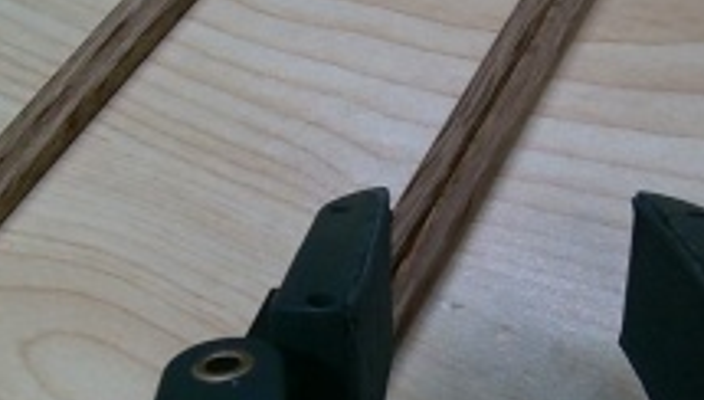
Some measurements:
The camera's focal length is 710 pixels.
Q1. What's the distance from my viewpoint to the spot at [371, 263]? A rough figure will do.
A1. I'd estimate 8 centimetres.

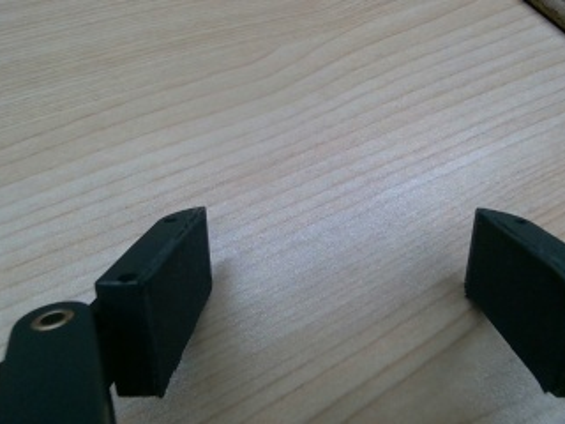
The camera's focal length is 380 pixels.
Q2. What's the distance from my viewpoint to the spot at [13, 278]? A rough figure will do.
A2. I'd estimate 11 centimetres.

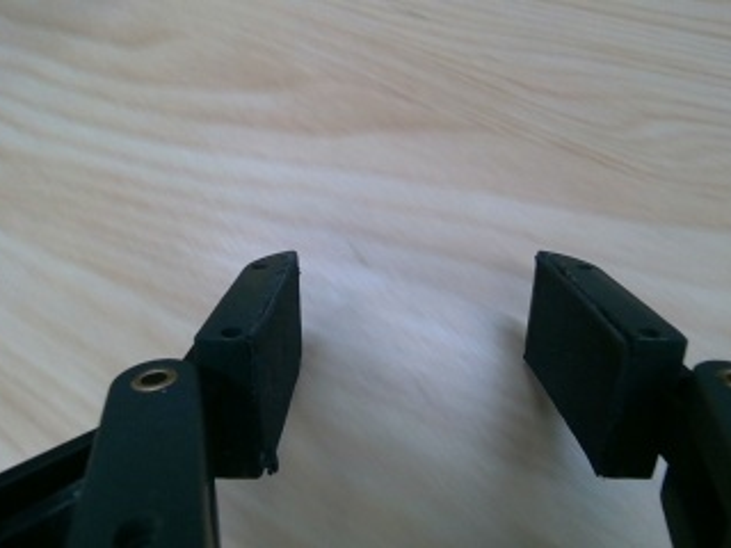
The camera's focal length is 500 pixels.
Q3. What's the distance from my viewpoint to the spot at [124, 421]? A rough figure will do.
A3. I'd estimate 6 centimetres.

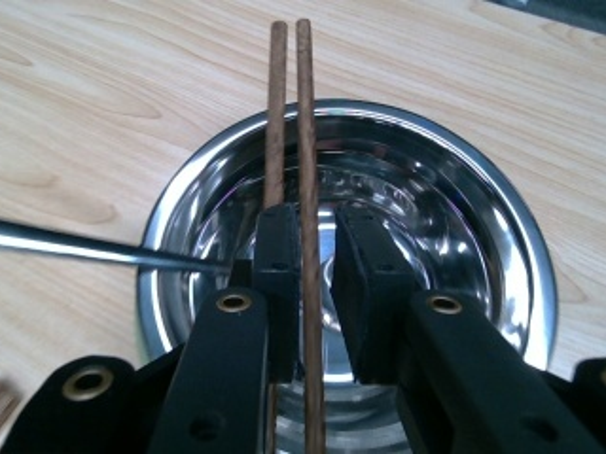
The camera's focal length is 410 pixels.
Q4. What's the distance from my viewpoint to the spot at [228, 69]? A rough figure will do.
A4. I'd estimate 25 centimetres.

